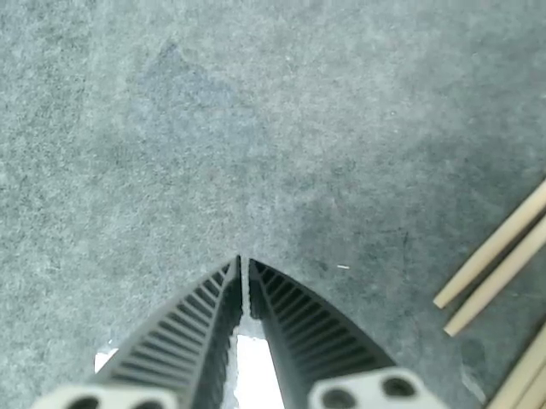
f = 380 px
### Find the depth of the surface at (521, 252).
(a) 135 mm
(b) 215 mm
a

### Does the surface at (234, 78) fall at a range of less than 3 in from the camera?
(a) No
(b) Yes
a

